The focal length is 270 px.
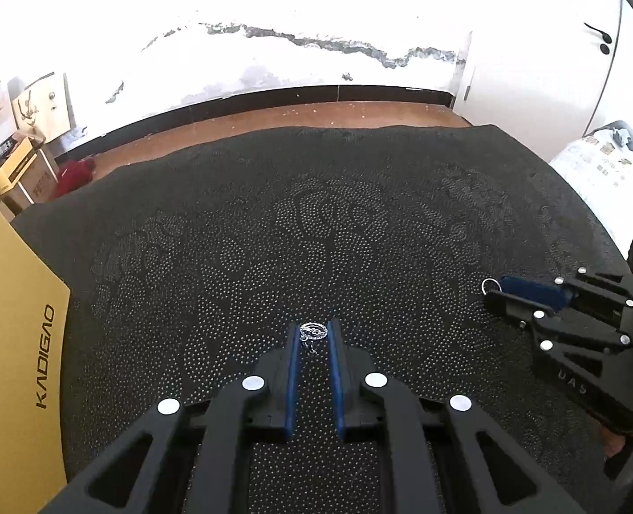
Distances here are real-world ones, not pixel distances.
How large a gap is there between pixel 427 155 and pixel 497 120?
144.2cm

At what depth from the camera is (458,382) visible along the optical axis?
135 millimetres

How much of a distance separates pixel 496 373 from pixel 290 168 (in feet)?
0.77

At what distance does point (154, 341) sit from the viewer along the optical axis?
0.465ft

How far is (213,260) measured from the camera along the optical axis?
179 millimetres

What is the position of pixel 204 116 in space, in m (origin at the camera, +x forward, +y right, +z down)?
(1.192, -0.573, -0.727)

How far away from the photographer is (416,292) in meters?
0.17

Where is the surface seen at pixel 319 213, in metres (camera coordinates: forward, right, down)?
(0.208, 0.002, -0.033)

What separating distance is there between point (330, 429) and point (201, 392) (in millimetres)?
73

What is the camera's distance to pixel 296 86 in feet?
4.01

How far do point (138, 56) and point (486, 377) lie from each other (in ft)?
5.00

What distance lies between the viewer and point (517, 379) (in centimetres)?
13.3

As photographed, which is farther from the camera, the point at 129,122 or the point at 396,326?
the point at 129,122

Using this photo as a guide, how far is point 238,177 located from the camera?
0.23 meters

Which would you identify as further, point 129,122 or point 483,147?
point 129,122

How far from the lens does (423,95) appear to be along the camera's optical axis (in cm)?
141.0

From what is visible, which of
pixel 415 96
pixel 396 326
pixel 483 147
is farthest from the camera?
pixel 415 96

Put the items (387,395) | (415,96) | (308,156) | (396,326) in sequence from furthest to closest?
(415,96)
(308,156)
(396,326)
(387,395)

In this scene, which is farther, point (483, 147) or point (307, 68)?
point (307, 68)

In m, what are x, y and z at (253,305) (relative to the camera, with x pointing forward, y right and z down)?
(0.161, -0.038, 0.029)

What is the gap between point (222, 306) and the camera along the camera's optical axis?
15.9 cm

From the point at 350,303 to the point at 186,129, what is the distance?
1372mm

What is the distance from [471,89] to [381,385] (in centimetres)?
183.3
